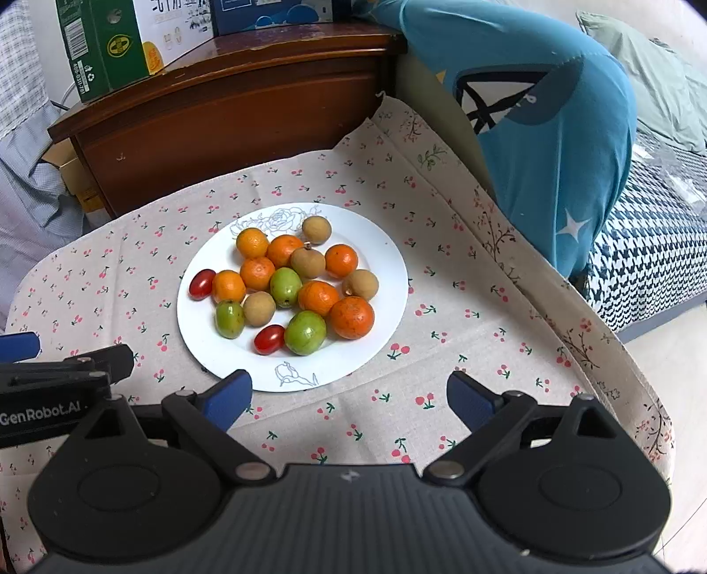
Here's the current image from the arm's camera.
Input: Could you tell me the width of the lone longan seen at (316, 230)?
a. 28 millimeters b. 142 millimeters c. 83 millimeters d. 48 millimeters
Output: a
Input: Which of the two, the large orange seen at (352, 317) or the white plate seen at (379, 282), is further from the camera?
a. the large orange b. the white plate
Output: b
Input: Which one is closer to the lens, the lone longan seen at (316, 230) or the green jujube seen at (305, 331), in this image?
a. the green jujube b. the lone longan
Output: a
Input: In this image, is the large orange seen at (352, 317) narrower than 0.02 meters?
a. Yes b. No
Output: b
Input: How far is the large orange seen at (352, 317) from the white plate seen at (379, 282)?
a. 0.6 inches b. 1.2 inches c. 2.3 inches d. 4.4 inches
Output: c
